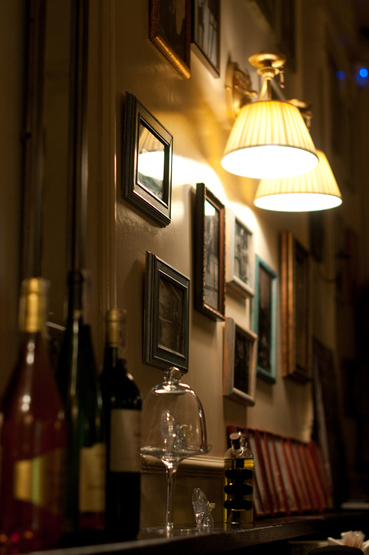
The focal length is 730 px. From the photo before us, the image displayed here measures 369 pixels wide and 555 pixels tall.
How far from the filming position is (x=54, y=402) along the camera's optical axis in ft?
3.74

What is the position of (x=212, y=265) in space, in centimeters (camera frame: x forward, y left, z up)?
(278, -11, 5)

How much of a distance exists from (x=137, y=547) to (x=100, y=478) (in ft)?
0.47

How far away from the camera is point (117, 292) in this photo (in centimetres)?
193

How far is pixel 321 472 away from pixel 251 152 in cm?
228

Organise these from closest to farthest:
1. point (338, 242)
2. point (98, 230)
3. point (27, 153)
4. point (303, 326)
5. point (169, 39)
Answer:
point (27, 153), point (98, 230), point (169, 39), point (303, 326), point (338, 242)

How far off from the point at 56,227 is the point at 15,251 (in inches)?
6.7

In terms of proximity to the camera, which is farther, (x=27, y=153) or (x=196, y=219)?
(x=196, y=219)

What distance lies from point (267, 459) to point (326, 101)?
3675mm

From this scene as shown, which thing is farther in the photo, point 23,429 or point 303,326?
point 303,326

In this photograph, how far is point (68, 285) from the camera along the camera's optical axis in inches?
53.4

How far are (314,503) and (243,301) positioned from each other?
135cm

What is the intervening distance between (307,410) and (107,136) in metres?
3.05

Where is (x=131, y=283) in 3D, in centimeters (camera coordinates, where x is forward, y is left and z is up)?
(204, 15, -2)

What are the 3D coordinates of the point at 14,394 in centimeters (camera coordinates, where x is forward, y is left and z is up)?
(112, 26, -18)

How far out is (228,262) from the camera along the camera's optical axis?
299 cm

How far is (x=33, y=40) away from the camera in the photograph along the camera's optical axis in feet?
5.20

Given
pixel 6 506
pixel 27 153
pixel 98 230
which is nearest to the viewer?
pixel 6 506

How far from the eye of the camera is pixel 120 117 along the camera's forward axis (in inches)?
80.6

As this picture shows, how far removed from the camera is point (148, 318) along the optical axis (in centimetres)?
208

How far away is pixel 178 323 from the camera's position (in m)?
2.33

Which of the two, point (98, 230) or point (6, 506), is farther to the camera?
point (98, 230)

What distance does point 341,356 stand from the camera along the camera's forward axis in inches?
249
